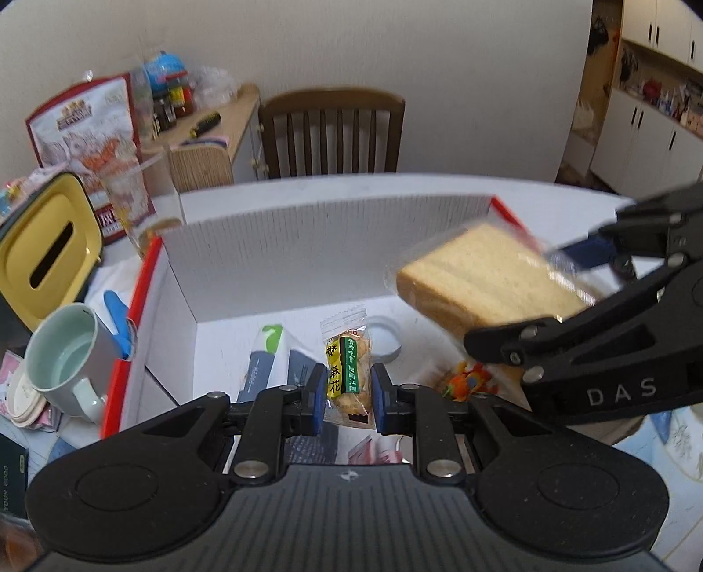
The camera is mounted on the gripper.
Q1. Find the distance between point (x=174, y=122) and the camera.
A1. 67.2 cm.

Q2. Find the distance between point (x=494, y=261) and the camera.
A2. 15.8 cm.

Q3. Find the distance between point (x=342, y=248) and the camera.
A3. 26.8 cm.

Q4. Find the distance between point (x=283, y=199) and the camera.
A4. 44.7 cm.

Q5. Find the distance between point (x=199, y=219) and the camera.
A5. 41.7 cm.

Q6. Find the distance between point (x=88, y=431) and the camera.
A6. 20.4 cm.

